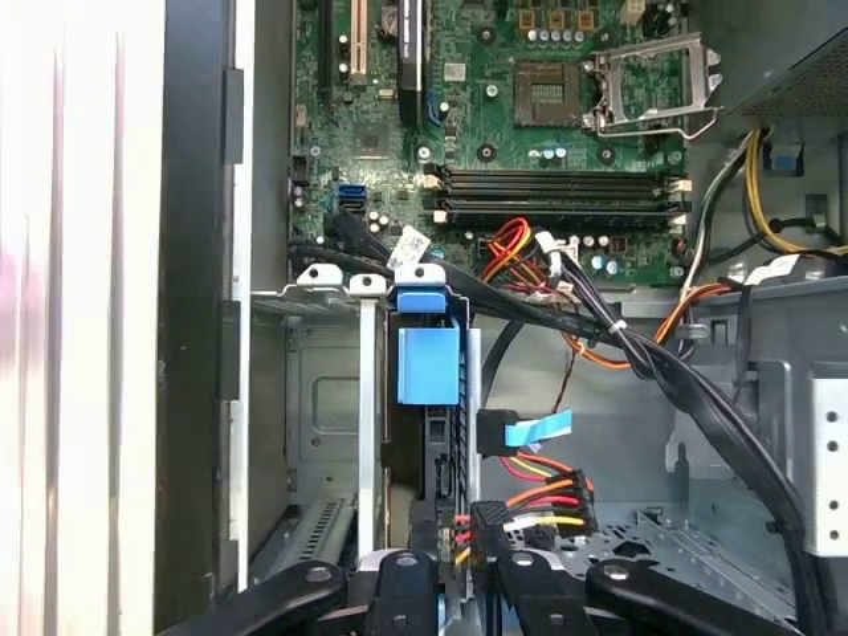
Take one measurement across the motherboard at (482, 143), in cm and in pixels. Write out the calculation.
Actual size ≈ 24.3 cm
Edges: (293, 143), (684, 143)
Size in the image = 684 − 293 = 391 px
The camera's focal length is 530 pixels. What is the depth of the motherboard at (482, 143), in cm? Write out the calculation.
Depth = focal length × actual size ÷ size in the image = 530 × 24.3 ÷ 391 = 32.9 cm
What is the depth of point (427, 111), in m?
0.314
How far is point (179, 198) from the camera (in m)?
0.163
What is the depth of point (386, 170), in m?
0.324
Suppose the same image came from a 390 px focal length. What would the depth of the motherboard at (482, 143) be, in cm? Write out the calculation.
Depth = focal length × actual size ÷ size in the image = 390 × 24.3 ÷ 391 = 24.2 cm
